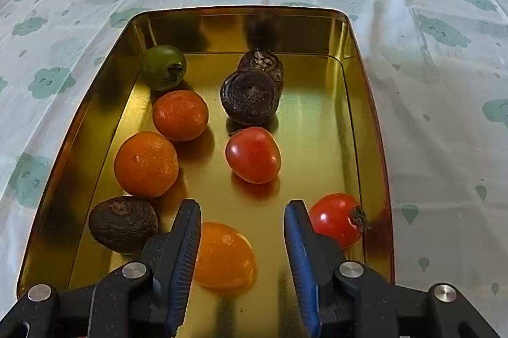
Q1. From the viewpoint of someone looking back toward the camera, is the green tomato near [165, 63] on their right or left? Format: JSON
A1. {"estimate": "right"}

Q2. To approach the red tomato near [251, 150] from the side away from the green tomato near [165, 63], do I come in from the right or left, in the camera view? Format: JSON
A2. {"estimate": "right"}

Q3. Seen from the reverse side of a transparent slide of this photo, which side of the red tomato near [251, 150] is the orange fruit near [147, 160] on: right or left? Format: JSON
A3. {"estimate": "right"}

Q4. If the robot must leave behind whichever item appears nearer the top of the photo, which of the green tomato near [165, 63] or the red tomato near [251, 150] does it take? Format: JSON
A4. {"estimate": "the red tomato"}

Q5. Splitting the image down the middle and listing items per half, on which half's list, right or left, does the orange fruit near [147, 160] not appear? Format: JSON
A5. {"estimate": "right"}

